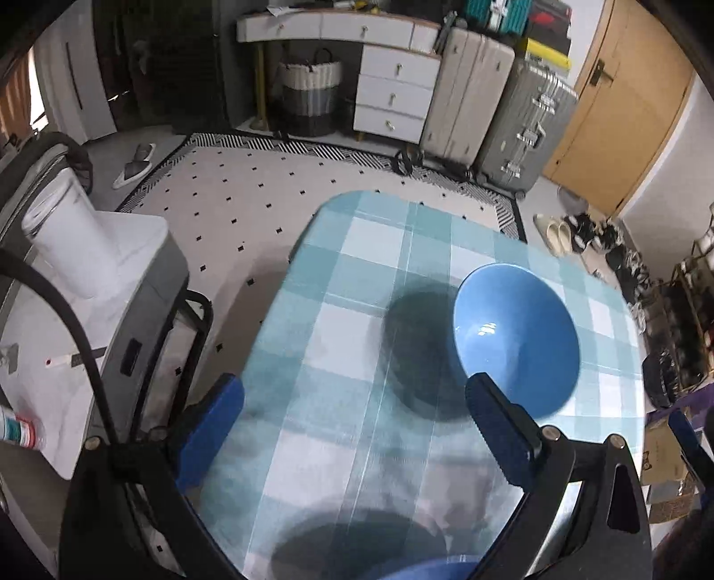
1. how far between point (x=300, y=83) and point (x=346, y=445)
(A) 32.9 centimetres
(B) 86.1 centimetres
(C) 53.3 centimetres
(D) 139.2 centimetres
D
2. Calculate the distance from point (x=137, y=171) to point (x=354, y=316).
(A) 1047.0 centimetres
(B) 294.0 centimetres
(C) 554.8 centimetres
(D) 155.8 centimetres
D
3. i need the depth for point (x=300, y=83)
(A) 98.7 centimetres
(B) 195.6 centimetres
A
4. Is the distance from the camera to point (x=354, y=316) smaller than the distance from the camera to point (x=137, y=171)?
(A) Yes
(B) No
A
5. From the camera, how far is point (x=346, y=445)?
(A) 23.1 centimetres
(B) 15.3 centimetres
A
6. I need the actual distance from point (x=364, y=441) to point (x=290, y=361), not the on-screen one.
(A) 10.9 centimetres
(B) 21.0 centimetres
A
